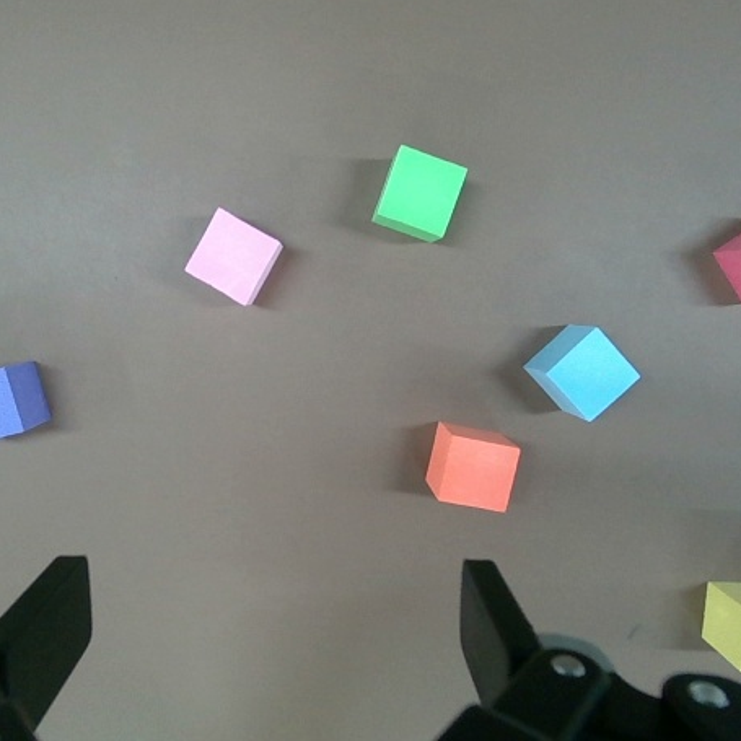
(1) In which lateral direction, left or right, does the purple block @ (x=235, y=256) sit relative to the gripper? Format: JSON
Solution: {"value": "left"}
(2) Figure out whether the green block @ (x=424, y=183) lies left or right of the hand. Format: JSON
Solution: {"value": "right"}
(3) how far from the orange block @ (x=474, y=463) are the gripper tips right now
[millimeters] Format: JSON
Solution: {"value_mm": 420}
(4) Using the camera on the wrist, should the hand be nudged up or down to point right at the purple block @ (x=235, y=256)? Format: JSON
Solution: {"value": "up"}
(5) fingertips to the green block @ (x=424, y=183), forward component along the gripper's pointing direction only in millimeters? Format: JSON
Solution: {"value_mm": 385}
